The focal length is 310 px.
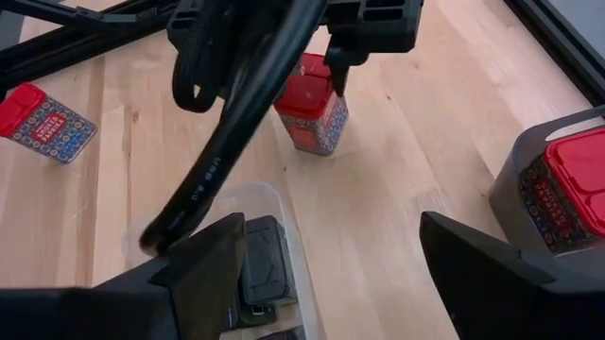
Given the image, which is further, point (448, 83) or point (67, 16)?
point (67, 16)

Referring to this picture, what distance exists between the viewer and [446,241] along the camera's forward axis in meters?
0.088

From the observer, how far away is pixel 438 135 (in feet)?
1.008

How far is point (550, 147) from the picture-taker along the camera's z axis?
19.8 centimetres

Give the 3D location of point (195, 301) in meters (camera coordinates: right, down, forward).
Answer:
(-0.024, 0.029, 0.067)

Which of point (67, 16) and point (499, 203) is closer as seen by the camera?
point (499, 203)

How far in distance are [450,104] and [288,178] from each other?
186 mm

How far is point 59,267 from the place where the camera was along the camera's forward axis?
0.343 metres

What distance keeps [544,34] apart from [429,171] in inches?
7.64

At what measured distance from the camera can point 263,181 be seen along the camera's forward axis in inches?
13.00

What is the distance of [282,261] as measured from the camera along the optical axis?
207 millimetres

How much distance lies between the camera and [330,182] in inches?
12.32

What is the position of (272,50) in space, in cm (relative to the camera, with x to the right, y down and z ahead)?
(-0.8, -3.1, 7.8)

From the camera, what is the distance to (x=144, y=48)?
1.531ft

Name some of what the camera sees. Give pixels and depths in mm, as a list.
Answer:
- red-topped tin [586,175]: 185 mm
- dark grey bin [512,194]: 220 mm

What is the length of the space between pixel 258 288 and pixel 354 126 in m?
0.201

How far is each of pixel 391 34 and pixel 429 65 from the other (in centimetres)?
19.8

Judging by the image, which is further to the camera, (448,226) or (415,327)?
(415,327)
